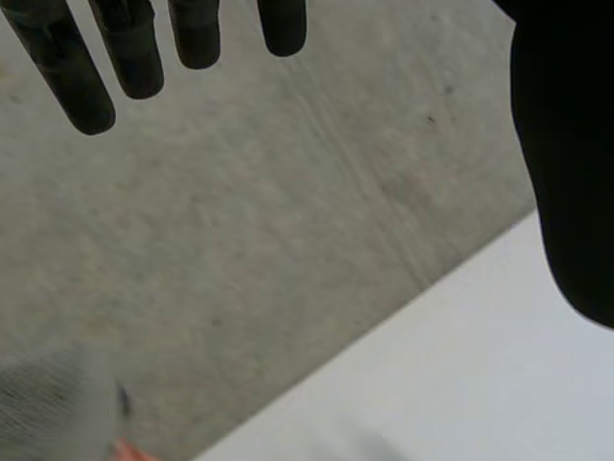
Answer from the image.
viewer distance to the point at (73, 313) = 48.2cm
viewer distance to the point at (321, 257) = 54.1cm
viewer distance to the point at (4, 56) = 47.0cm
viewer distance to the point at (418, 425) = 38.1cm
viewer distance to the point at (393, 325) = 53.8cm
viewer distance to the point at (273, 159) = 53.0cm
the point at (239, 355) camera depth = 52.0cm
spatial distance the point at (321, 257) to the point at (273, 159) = 11.2cm
